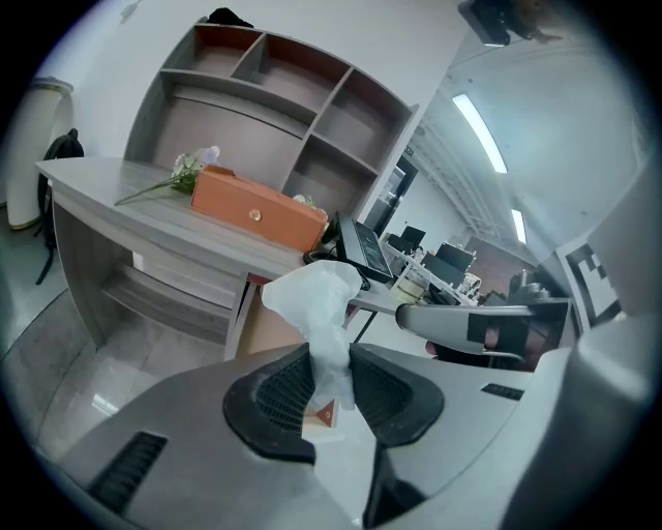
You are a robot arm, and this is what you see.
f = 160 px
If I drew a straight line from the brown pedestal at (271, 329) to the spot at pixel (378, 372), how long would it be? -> Going straight from the brown pedestal at (271, 329) to the spot at pixel (378, 372) covers 10 inches.
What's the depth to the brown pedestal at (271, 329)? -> The estimated depth of the brown pedestal at (271, 329) from the camera is 11 inches.
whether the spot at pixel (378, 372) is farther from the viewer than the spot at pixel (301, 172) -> No.
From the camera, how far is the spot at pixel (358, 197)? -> The distance from the camera to the spot at pixel (358, 197) is 22 inches.
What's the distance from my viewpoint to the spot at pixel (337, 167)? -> The camera is separated from the spot at pixel (337, 167) by 21 inches.
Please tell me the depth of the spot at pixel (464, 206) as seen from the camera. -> In this image, the depth of the spot at pixel (464, 206) is roughly 128 inches.
